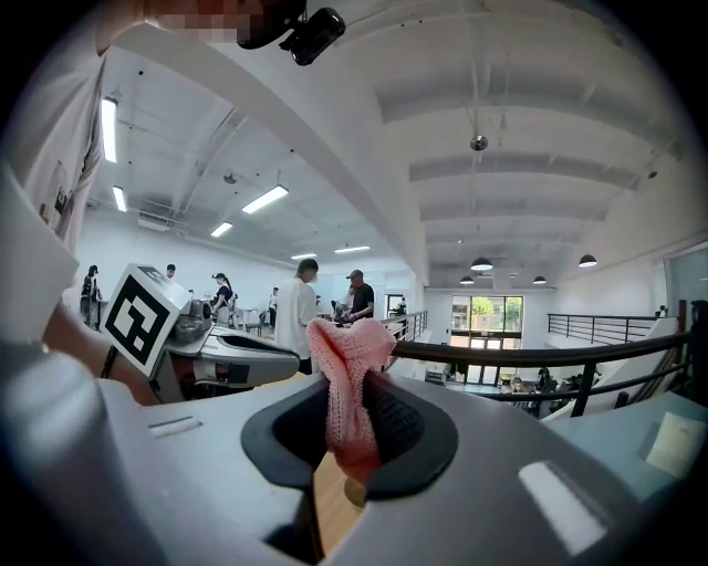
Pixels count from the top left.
Depth-wise, the spot at (502, 217) exceeds the spot at (346, 195) by 196 cm.
The z-distance from the camera to the spot at (248, 233) is 559 cm.
The estimated depth of the spot at (235, 189) from the camera is 326 cm.
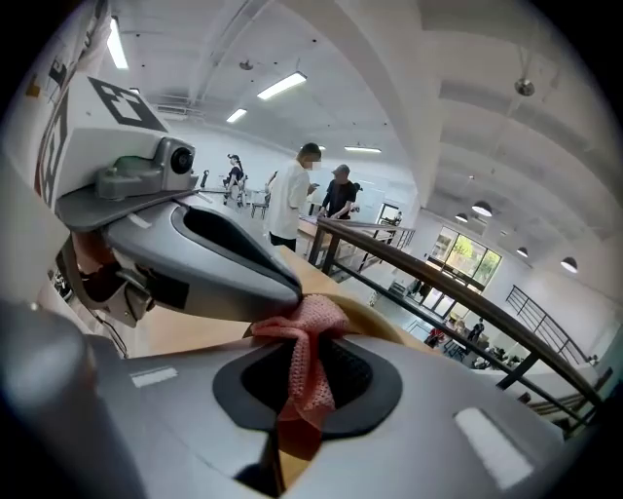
Depth-wise, the spot at (360, 259) exceeds the spot at (293, 232) by 65 cm.
The z-distance from the camera to the spot at (324, 129) is 464 cm.
The estimated depth of the spot at (292, 167) from the camera is 124 cm.
